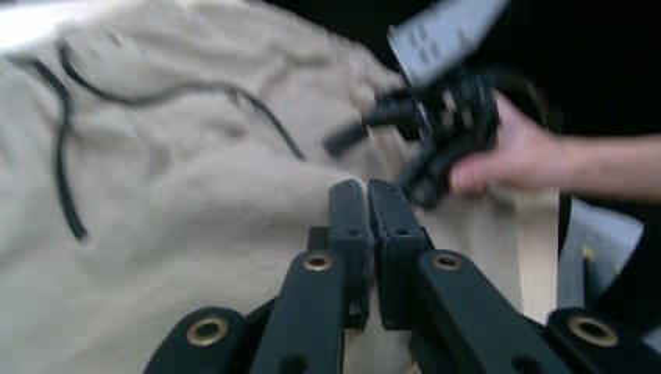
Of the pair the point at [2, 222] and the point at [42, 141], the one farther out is the point at [42, 141].
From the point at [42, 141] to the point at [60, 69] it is 10.1 centimetres.
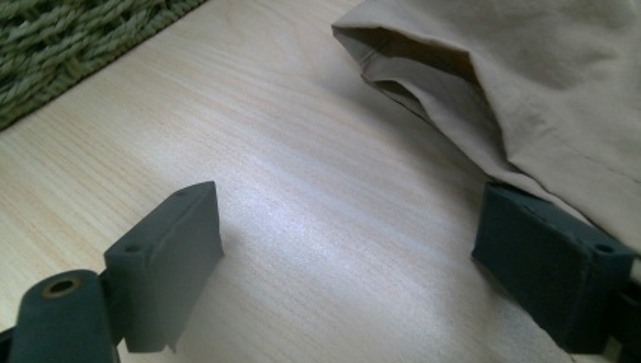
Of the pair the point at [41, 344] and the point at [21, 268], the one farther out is the point at [21, 268].
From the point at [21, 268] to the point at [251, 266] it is 7.2 centimetres.
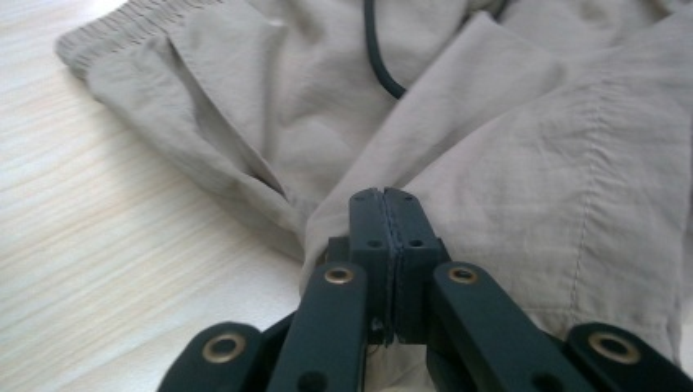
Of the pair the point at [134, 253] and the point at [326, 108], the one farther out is the point at [326, 108].
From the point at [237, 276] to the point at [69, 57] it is 15.9 centimetres.
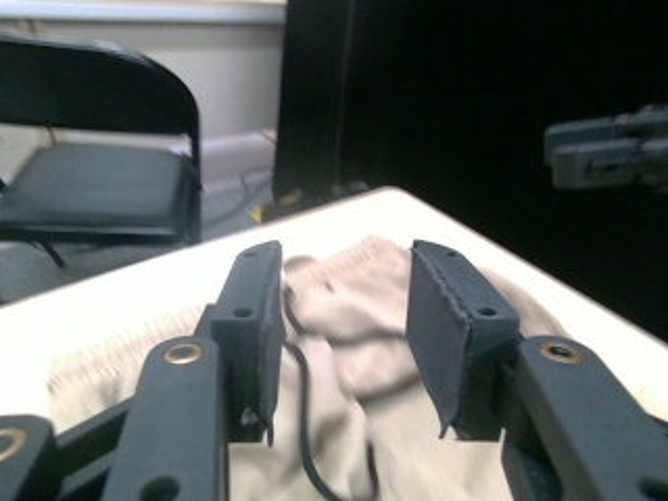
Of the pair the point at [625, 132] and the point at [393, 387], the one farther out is the point at [393, 387].
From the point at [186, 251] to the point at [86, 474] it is 43.7 centimetres.
